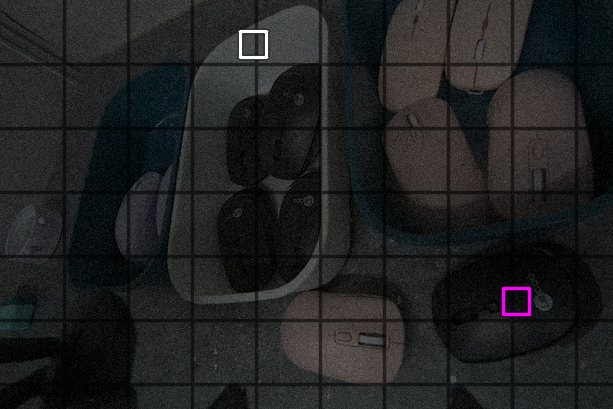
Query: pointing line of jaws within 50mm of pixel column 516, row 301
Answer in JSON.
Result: {"value": false}
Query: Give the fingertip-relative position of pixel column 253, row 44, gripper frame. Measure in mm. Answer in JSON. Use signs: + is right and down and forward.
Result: {"right_mm": -99, "down_mm": -84, "forward_mm": 302}
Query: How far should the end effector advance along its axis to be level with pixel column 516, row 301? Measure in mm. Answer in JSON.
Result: {"value_mm": 90}
